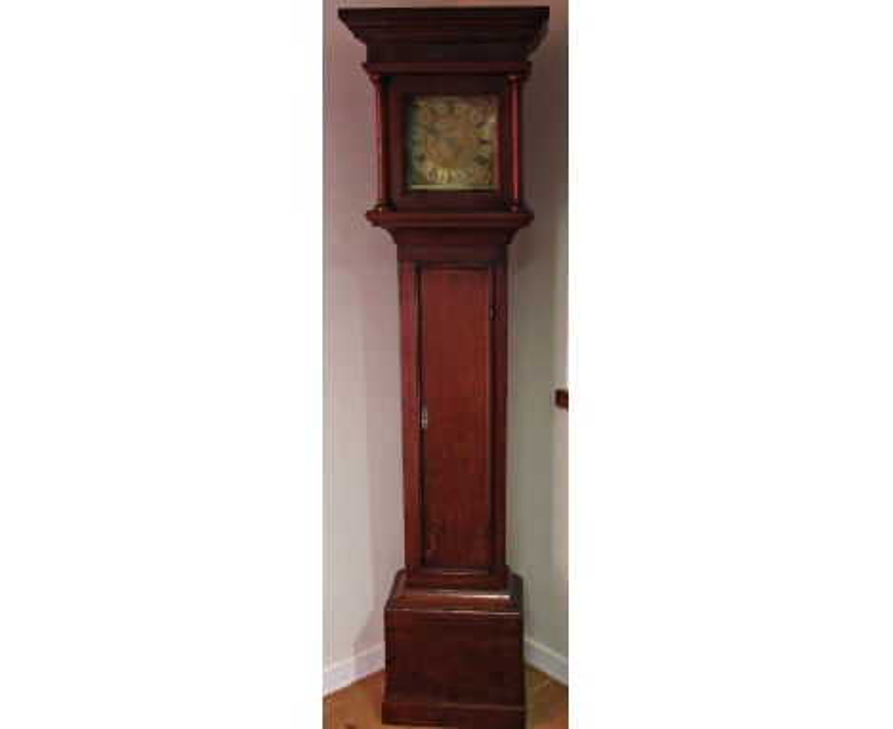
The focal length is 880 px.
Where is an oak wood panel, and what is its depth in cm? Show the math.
Location: (456, 418)
Edges: (456, 270), (456, 567)
Size in the image = 567 - 270 = 297 px
Actual size ~ 83.1 cm
Distance from the camera = focal length * actual size / size in the image = 880 * 83.1 / 297 = 246.2 cm
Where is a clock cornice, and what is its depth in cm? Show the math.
Location: (447, 33)
Edges: (352, 31), (544, 33)
Size in the image = sqrt((544 - 352)**2 + (33 - 31)**2) = 192 px
Actual size ~ 50.0 cm
Distance from the camera = focal length * actual size / size in the image = 880 * 50.0 / 192 = 229.2 cm
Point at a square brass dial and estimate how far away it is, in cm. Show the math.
Location: (451, 142)
Edges: (451, 96), (451, 189)
Size in the image = 189 - 96 = 93 px
Actual size ~ 25.3 cm
Distance from the camera = focal length * actual size / size in the image = 880 * 25.3 / 93 = 239.4 cm
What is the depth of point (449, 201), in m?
2.38
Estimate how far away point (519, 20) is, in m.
2.26
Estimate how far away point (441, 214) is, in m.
2.35
